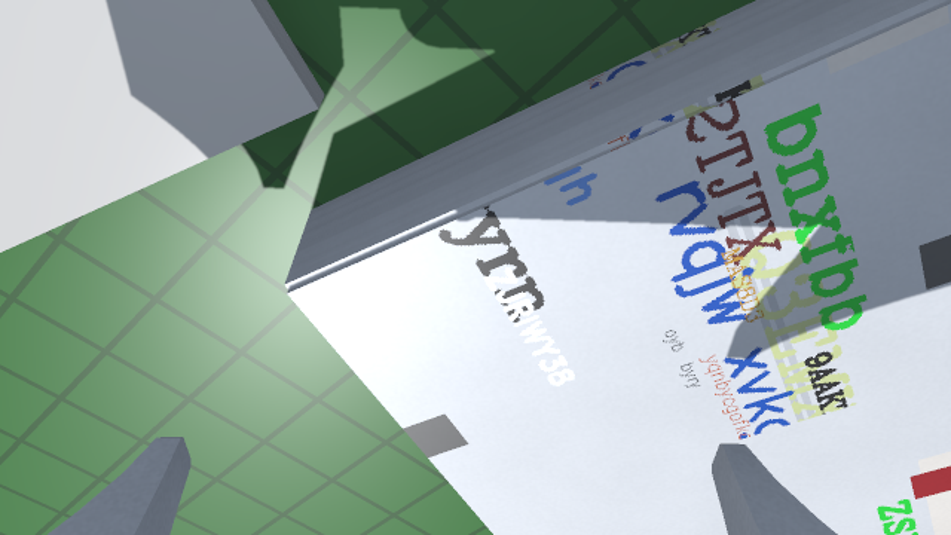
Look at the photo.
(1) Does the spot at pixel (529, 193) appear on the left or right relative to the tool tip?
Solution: right
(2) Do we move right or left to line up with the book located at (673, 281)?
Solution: right
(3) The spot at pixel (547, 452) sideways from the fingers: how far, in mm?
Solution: right by 16 millimetres
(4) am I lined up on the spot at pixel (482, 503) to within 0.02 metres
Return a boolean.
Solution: false
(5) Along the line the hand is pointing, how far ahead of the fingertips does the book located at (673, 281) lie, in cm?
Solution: 1.5 centimetres
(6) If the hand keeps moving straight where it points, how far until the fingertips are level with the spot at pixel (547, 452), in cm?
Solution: 1.4 centimetres
